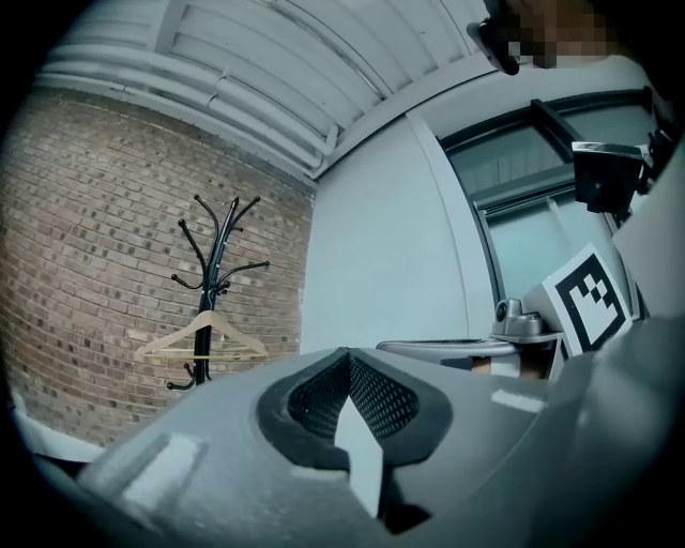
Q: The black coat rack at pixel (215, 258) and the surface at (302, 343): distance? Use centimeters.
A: About 81.7 centimeters
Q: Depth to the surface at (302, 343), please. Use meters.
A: About 1.066 meters
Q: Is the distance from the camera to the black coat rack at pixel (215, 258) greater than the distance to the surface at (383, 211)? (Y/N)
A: N
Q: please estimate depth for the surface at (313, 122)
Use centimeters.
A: About 112.8 centimeters
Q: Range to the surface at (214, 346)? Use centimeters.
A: About 70.8 centimeters
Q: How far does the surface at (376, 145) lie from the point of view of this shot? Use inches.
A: About 41.4 inches
